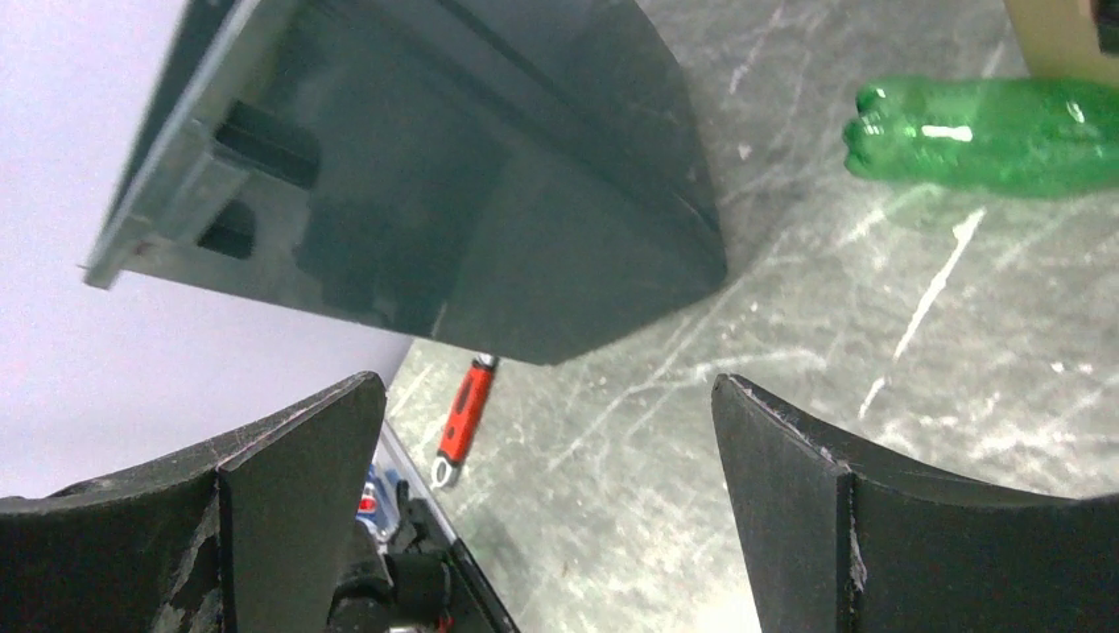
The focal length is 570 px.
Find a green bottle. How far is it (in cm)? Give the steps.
Position in the image: (1012, 137)
Edge pixels: (981, 189), (983, 80)
Size in pixels = sqrt((983 - 981)**2 + (189 - 80)**2) = 109 px
Real size ~ 5.9 cm
Depth = focal length * real size / size in pixels = 570 * 5.9 / 109 = 30.9 cm
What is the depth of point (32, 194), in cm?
49.2
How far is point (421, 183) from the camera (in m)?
0.28
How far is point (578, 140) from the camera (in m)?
0.30
